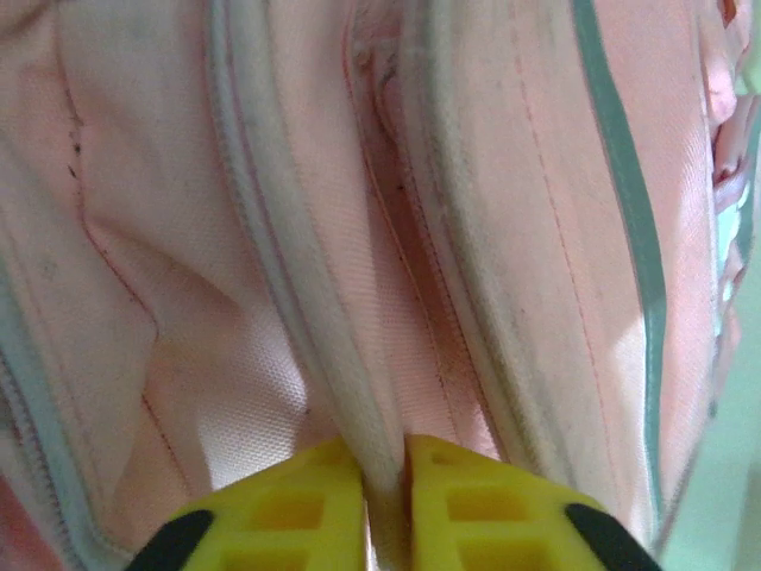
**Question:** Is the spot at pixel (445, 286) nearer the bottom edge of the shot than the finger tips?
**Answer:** no

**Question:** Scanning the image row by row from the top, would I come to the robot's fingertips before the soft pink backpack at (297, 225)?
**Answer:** no

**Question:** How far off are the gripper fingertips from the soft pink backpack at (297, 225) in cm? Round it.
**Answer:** 5

